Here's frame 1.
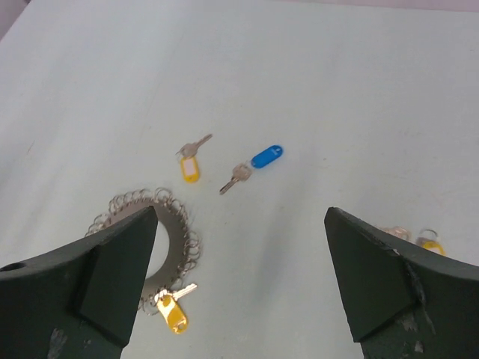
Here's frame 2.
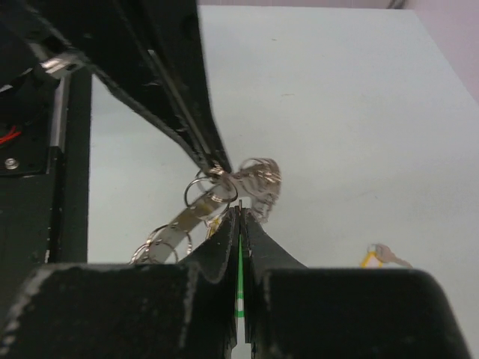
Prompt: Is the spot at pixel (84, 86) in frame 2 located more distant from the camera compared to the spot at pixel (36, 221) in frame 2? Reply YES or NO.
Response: YES

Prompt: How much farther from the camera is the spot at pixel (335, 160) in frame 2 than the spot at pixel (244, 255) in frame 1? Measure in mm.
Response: 86

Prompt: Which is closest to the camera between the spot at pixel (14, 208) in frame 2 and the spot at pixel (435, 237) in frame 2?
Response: spot at pixel (14, 208) in frame 2

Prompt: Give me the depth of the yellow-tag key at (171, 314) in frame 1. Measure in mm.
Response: 356

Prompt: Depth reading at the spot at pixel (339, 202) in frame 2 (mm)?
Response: 423

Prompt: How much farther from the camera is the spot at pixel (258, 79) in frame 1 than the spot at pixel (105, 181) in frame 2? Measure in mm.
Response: 85

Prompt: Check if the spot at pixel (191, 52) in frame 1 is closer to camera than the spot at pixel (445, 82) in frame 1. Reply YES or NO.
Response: NO

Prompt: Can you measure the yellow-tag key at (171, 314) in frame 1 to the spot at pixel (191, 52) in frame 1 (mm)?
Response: 426

